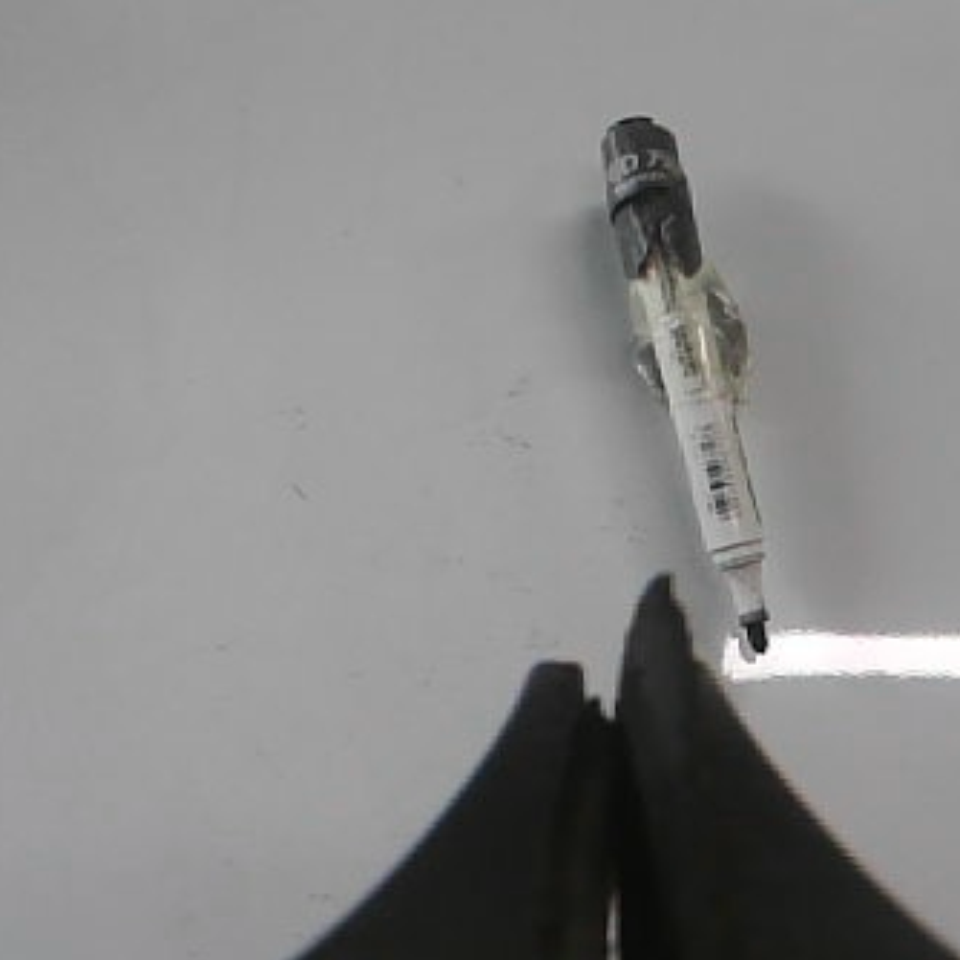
### Verify: TCP axis passes within 1 in of the marker seen at 688,375.
No.

